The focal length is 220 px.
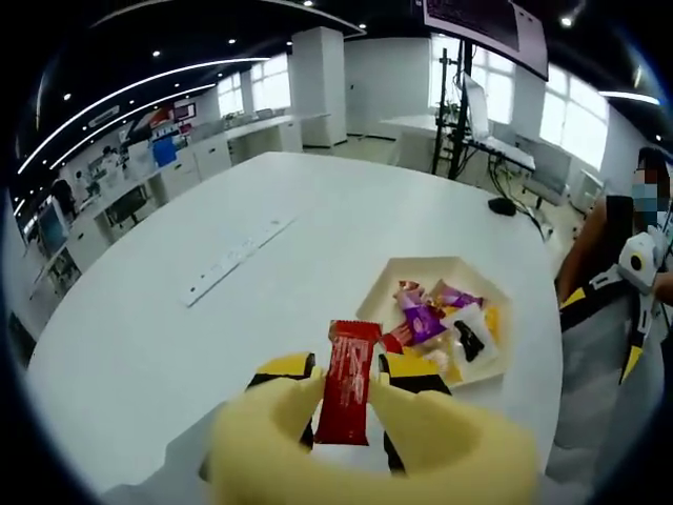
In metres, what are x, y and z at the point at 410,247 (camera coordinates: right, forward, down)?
(0.116, 0.388, -0.015)

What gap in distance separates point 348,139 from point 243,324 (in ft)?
15.869

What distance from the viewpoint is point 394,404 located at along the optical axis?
73 mm

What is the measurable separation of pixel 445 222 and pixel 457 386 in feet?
1.137

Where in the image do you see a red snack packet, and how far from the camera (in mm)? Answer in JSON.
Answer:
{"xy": [348, 395], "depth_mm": 105}

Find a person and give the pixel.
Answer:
(610, 305)

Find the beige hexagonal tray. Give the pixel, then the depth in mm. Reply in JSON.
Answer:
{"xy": [421, 271], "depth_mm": 321}

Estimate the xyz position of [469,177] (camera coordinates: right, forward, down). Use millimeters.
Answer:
(1469, 2233, -939)

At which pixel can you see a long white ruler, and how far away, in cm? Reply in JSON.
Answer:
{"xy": [240, 258], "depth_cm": 37.9}

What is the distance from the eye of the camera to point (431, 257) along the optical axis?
0.315m

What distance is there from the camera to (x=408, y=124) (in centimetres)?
179.0

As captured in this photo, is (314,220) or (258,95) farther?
(258,95)

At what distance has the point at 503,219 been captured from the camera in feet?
1.528

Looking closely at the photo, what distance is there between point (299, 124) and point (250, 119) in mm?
1837

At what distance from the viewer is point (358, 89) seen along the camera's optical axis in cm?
373.2

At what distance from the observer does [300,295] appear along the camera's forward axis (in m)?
0.313

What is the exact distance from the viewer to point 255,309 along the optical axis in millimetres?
293

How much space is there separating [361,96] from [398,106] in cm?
83.9

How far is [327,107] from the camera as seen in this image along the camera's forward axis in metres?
3.317

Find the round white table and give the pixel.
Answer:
(158, 347)

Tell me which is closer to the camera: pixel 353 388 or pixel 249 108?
pixel 353 388

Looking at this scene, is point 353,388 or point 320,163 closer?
point 353,388
